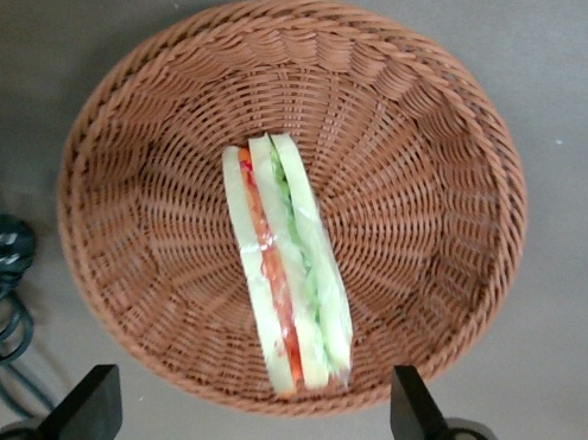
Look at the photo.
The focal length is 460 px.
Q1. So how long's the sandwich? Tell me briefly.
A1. Roughly 15.1cm at its longest.

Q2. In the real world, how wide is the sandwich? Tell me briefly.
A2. Somewhere near 5.1cm.

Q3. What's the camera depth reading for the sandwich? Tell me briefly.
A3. Roughly 25.4cm from the viewpoint.

